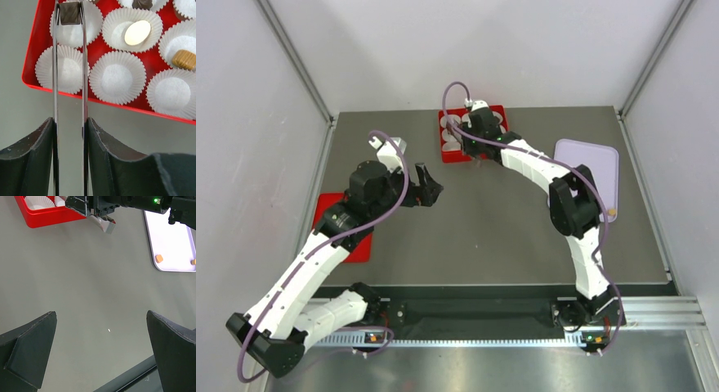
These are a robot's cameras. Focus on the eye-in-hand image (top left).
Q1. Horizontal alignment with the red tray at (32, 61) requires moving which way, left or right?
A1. Left.

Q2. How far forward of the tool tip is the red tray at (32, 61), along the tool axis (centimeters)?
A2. 10.3cm.

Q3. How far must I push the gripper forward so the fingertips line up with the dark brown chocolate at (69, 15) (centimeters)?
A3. 8.4cm.

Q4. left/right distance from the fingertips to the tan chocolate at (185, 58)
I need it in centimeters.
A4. 13.9cm right.

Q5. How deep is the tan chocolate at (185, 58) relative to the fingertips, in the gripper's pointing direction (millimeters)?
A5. 80mm.

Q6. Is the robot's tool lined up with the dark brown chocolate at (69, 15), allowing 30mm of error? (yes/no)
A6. No.

